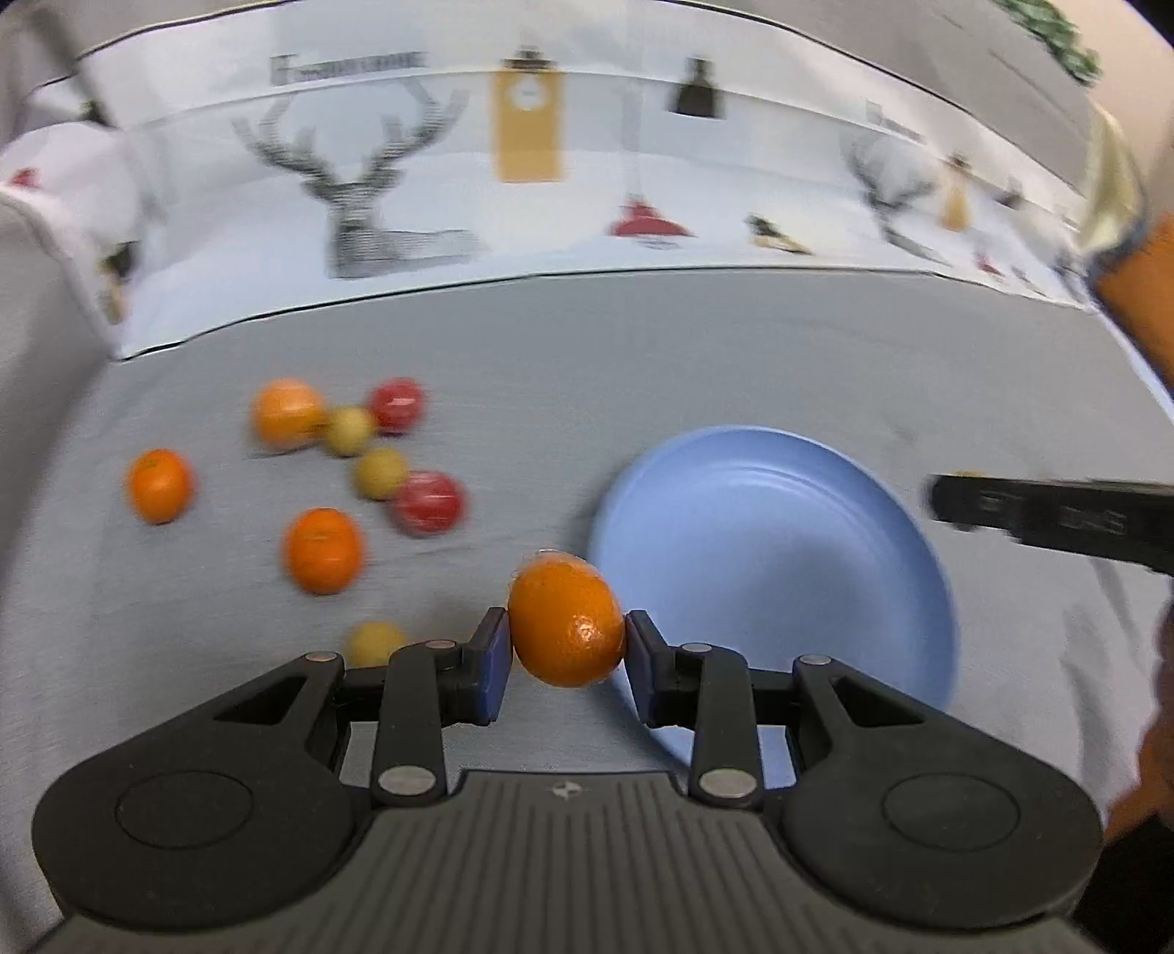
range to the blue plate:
11 in
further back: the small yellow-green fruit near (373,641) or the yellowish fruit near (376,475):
the yellowish fruit
